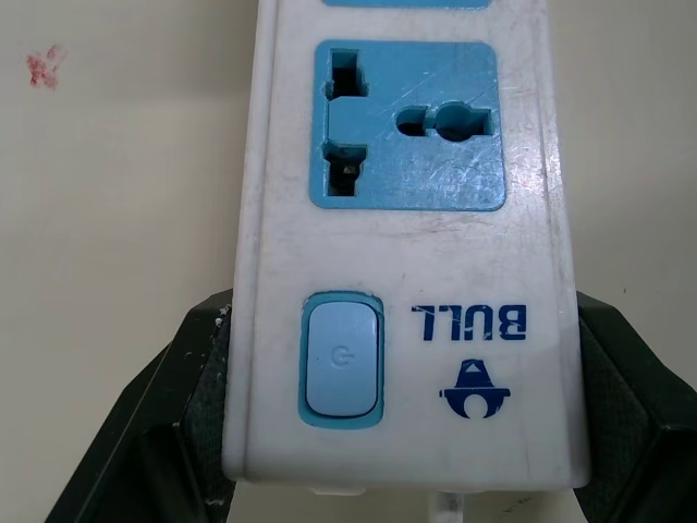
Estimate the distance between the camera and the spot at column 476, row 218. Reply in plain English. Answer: The spot at column 476, row 218 sits 7.4cm from the camera.
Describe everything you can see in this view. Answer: A scuffed white power strip with a blue socket panel and a light blue switch lies between two black gripper jaws, with the BULL logo appearing upside down. Part of another blue panel shows at the top edge. The surface behind is plain and cream-coloured, with a reddish smudge at the upper left.
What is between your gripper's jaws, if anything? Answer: A white power strip with blue parts is between my two black jaws.
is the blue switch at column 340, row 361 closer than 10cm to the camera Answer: Yes
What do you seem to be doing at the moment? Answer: I seem to be grasping or handling a power strip, though whether I'm about to lift it or put it down isn't clear.
